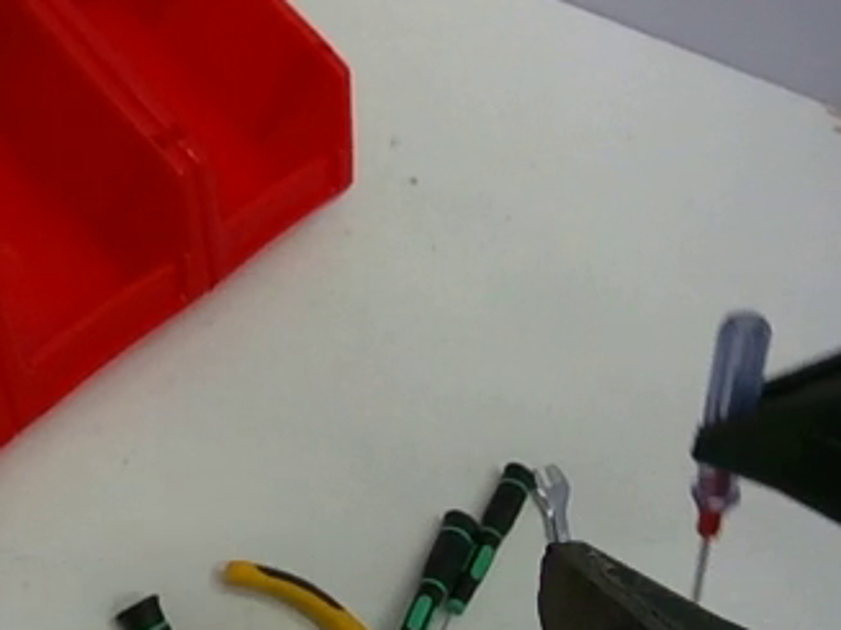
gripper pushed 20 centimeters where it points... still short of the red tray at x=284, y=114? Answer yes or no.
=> Yes.
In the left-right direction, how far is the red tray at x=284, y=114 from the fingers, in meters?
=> Right: 0.011 meters.
